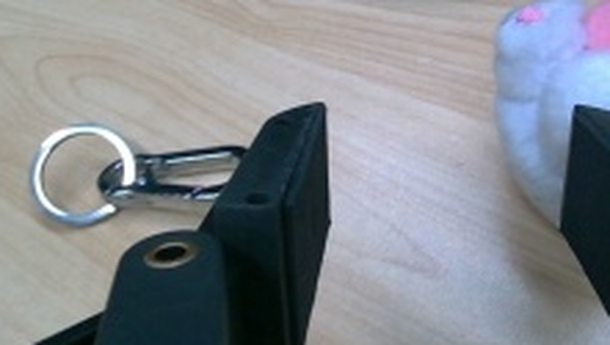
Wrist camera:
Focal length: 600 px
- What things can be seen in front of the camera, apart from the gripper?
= There is a metal ring attached to a shiny clip, and a fluffy white and pink plush item.
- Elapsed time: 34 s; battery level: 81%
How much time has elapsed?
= 34 seconds
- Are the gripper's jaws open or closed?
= They are open.
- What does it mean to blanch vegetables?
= Boil briefly, then cool in ice water.
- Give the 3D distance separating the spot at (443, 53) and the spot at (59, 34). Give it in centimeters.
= 15.2
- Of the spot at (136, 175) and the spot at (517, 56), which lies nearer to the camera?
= spot at (517, 56)
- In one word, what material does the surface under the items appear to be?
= Wood
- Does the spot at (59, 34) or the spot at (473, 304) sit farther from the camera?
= spot at (59, 34)
